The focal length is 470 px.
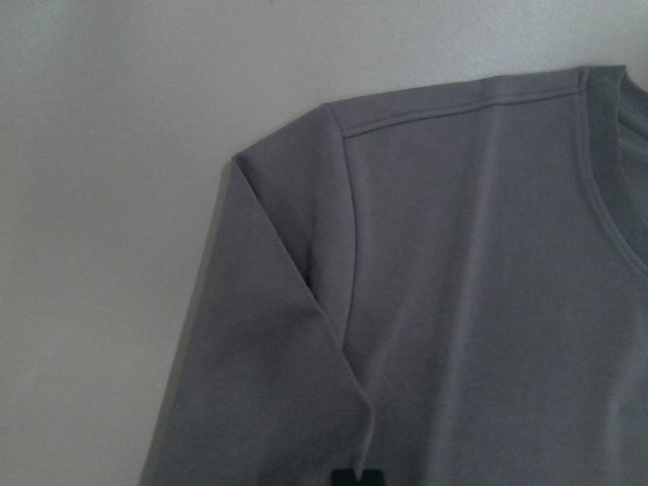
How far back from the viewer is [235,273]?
20.0 centimetres

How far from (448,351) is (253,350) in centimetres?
9.0

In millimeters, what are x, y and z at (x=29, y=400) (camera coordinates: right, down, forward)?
(-118, 62, 189)

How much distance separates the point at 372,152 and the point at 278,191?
0.157ft

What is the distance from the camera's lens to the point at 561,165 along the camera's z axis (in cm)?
23.6

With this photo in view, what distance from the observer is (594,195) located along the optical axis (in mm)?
238

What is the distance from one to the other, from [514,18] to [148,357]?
0.24 meters

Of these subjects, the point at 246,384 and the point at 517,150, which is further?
the point at 517,150

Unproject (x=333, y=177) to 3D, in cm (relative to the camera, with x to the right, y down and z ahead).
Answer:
(0.4, -3.1, 21.6)

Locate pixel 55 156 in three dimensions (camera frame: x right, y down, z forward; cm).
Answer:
(-11.3, -3.7, 19.7)

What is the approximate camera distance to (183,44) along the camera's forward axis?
0.687 ft

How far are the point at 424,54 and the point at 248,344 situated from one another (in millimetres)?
159

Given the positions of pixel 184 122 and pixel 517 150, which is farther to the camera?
pixel 517 150

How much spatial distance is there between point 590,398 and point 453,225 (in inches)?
4.27

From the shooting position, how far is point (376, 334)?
0.21 m

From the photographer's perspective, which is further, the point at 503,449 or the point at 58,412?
the point at 503,449

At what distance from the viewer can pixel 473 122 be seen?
230mm

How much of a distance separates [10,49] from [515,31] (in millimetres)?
234

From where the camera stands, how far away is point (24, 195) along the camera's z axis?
19.4cm

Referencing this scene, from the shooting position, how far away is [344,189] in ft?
0.71

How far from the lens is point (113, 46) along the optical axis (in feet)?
0.67
